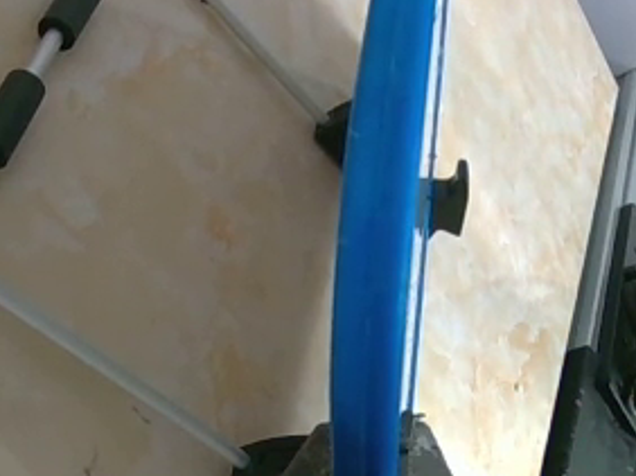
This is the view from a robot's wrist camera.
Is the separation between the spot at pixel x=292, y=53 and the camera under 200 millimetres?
no
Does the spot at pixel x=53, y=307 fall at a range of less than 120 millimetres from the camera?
no
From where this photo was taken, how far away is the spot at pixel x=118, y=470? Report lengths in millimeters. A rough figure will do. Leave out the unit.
221
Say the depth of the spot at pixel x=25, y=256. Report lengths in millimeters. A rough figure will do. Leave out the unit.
222
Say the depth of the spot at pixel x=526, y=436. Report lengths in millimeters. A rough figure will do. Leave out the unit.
412
